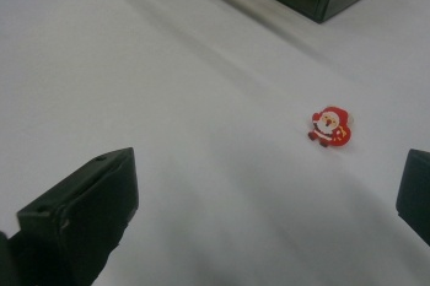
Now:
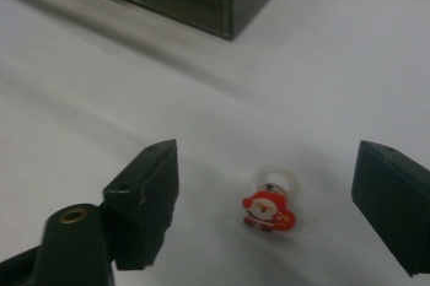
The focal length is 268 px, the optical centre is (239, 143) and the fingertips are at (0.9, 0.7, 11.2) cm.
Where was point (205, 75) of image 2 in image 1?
[295, 41]
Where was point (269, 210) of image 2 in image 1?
[332, 124]
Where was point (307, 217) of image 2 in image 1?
[357, 147]
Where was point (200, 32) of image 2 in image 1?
[297, 13]
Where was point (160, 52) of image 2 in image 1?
[263, 19]
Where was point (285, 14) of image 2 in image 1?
[368, 15]
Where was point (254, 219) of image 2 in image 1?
[318, 132]
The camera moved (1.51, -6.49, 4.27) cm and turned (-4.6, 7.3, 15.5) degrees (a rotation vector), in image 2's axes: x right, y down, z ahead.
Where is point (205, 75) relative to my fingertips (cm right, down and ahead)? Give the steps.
In image 1: (295, 41)
Lens distortion: small
With the camera's turn undone = (295, 41) rotated by (4.6, -7.3, -15.5) degrees = (229, 10)
Shift in y = 10 - 75 = -65 px
Pixels from centre = 10 - 143 = -133 px
Depth = (focal length · move down - pixels from centre · move ahead) / shift = (268 · (-6.49) - (-133) · 4.27) / (-65) = (-1739.32 - (-567.91)) / (-65) = -1171.41 / (-65) = 18.0 cm
Right of the camera = (x - centre x) · depth / focal length = (205 - 239) · 18.0 / 268 = -2.3 cm
Down from the camera = (y - centre y) · depth / focal length = (75 - 143) · 18.0 / 268 = -4.6 cm
Offset = (right, down, depth) - fingertips = (-2.3, -4.6, 18.0) - (0.9, 0.7, 11.2) = (-3.2, -5.3, 6.8) cm
Would the fingertips close on that exact spot? no
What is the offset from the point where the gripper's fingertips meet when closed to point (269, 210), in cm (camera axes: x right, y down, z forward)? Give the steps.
In image 1: (332, 124)
Lens distortion: small
With the camera's turn undone = (332, 124) rotated by (4.6, -7.3, -15.5) degrees = (285, 84)
Shift in y = 84 - 210 = -126 px
Pixels from centre = 84 - 143 = -59 px
Depth = (focal length · move down - pixels from centre · move ahead) / shift = (268 · (-6.49) - (-59) · 4.27) / (-126) = (-1739.32 - (-251.93)) / (-126) = -1487.39 / (-126) = 11.8 cm
Right of the camera = (x - centre x) · depth / focal length = (269 - 239) · 11.8 / 268 = 1.3 cm
Down from the camera = (y - centre y) · depth / focal length = (210 - 143) · 11.8 / 268 = 3.0 cm
Offset = (right, down, depth) - fingertips = (1.3, 3.0, 11.8) - (0.9, 0.7, 11.2) = (0.4, 2.3, 0.6) cm
Would the fingertips close on that exact spot? no
